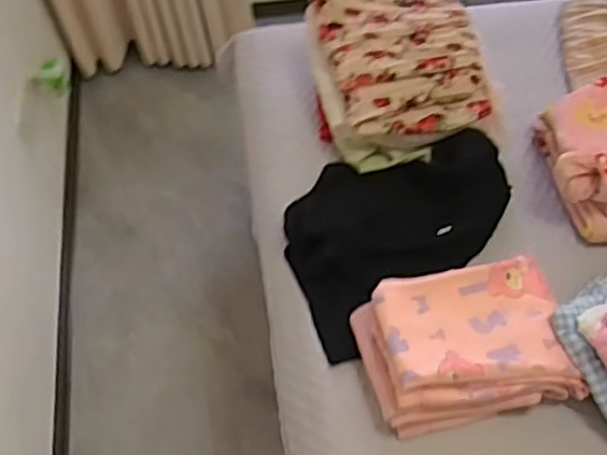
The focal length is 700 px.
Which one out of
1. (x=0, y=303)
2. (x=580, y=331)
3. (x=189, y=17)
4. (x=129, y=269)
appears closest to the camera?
(x=580, y=331)

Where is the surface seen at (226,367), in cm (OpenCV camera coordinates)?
(-15.6, 29.5, 150.9)

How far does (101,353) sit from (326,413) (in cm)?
80.2

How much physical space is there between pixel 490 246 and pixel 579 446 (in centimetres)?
32.7

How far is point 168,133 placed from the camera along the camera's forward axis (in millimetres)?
2044

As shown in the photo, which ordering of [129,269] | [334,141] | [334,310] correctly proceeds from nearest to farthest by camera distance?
[334,310] < [334,141] < [129,269]

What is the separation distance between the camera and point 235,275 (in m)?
1.661

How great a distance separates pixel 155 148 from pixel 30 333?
707mm

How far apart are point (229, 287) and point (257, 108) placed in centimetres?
49.9

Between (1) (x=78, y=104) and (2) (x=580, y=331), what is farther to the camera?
(1) (x=78, y=104)

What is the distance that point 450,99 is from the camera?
3.706 feet

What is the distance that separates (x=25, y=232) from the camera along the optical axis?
154.0cm

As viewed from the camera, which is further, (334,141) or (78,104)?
(78,104)

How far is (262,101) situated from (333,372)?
0.558 meters

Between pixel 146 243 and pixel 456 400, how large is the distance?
111.1 cm

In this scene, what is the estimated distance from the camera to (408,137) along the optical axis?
112.5 cm

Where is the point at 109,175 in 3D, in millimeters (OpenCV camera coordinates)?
(-504, -135, 1967)

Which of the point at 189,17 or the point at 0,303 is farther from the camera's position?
the point at 189,17

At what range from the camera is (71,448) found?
147.0 cm

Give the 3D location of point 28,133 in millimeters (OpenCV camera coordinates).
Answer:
(-602, -207, 1685)

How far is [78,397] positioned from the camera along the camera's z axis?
5.007 ft

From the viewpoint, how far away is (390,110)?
3.659ft

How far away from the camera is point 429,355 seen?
845 mm
